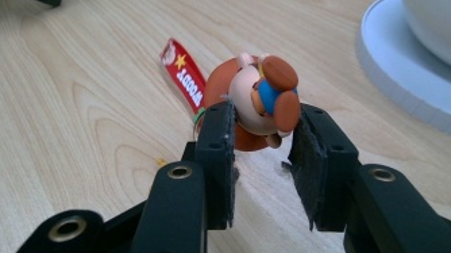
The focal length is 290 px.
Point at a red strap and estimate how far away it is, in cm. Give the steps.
Location: (184, 77)
Opposite edges: (173, 82), (197, 66)
Span in pixels = √((197 - 173)² + (82 - 66)²) = 29 px
True span ≈ 2.0 cm
Depth = focal length × true span / span in pixels = 290 × 2.0 / 29 = 20.0 cm
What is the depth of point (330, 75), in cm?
21.6
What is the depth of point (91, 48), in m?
0.247
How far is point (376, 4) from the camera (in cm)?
24.6
